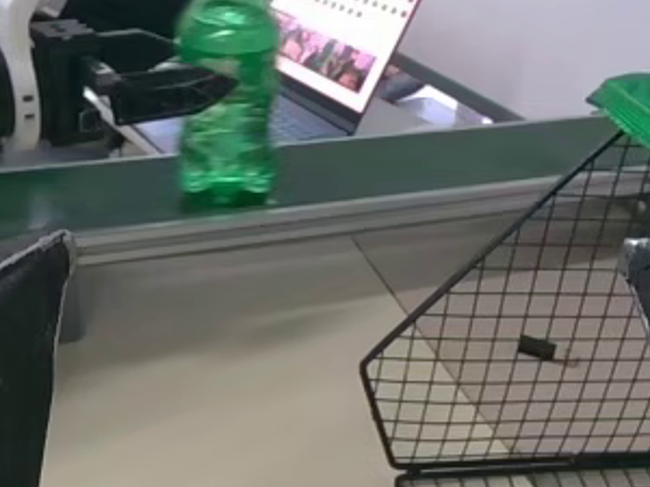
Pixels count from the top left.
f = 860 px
open laptop (x, y): <341, 27>
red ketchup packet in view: no
